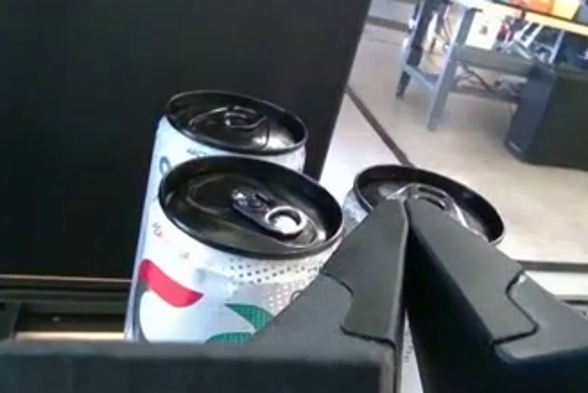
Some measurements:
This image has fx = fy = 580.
Distance of the soda can near (386, 182) from the gripper fingertips?
A. 107 mm B. 155 mm C. 225 mm D. 74 mm
A.
